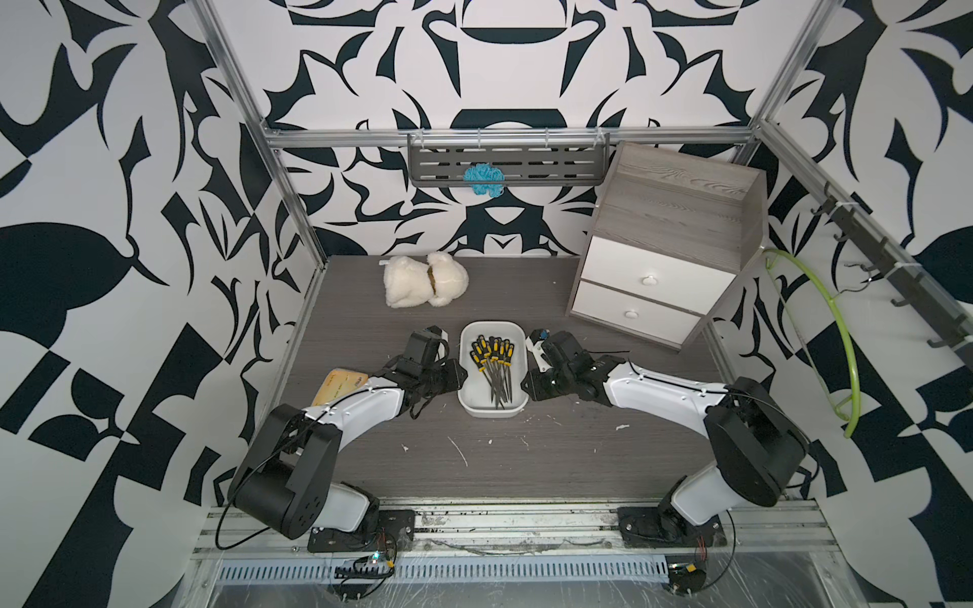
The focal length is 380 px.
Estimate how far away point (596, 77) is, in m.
0.86
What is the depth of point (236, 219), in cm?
86.7
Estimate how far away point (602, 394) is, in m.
0.64
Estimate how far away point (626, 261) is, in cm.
82.4
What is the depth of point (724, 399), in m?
0.49
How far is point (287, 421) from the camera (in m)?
0.46
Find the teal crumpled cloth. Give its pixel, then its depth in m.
(479, 172), 0.923 m
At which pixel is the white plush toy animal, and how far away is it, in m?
(408, 282), 1.010 m
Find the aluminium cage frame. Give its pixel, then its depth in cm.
(397, 542), 73.0 cm
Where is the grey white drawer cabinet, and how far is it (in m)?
(670, 232), 0.844 m
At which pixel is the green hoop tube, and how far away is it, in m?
(772, 251), 0.873 m
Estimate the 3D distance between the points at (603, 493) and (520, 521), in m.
0.18
